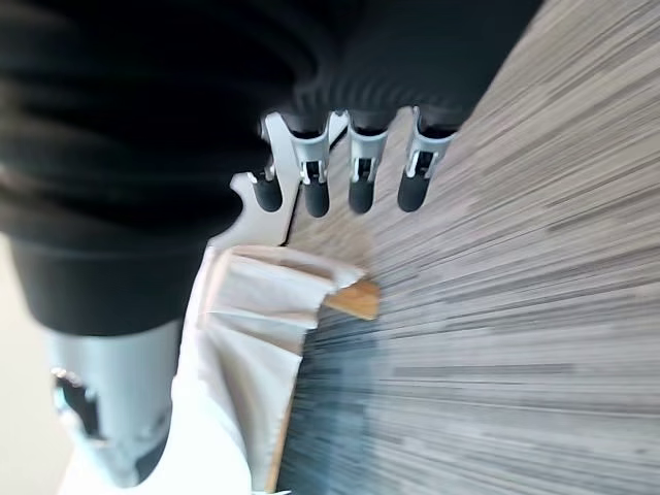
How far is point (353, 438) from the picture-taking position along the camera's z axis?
99.8 cm

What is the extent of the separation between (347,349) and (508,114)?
2.831 feet

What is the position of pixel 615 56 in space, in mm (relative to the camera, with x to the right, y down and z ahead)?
(640, -441, 680)

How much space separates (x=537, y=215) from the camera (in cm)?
72.4

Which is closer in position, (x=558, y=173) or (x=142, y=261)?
(x=142, y=261)

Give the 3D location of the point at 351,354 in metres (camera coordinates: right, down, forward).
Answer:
(0.128, 0.317, 1.133)

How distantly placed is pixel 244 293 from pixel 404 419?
1.803ft

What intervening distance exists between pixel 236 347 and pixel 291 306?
0.625 ft

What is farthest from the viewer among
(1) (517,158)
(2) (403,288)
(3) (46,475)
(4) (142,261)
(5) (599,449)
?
(3) (46,475)

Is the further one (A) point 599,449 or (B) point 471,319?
(B) point 471,319

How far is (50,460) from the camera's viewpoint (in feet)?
3.828

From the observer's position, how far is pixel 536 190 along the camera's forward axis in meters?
0.745

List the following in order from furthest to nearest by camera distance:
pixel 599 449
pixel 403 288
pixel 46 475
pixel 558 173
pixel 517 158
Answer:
pixel 46 475 → pixel 403 288 → pixel 517 158 → pixel 558 173 → pixel 599 449

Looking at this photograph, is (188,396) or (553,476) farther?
(188,396)

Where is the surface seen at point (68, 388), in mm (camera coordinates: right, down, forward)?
(-55, 28, 73)

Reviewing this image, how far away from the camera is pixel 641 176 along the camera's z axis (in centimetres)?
57.7

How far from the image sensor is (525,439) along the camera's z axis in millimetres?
608

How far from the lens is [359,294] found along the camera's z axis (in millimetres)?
1079

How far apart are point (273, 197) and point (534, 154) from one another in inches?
33.32

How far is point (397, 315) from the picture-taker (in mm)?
1001

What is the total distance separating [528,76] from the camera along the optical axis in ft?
2.829

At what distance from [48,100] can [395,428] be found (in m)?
0.981

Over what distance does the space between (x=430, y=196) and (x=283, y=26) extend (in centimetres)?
107.1
